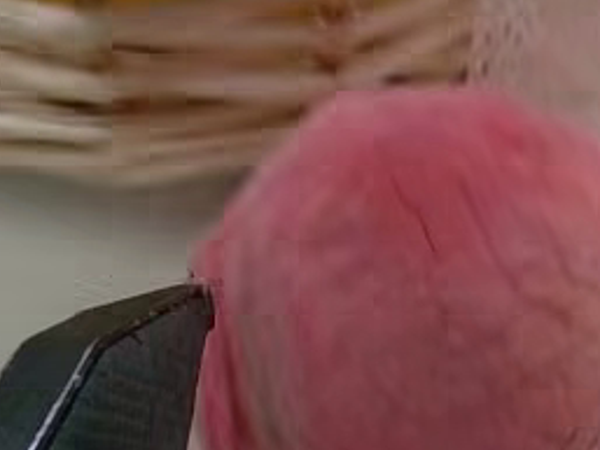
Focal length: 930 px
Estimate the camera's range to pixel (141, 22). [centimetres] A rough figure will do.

13

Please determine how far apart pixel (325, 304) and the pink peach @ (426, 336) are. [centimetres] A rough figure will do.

1

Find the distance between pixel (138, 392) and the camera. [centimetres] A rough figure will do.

8

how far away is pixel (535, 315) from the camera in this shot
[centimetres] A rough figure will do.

9

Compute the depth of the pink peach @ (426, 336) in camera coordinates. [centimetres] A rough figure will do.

9

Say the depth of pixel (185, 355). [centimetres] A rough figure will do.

9

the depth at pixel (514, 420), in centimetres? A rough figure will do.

9

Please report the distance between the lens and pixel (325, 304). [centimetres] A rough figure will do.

10

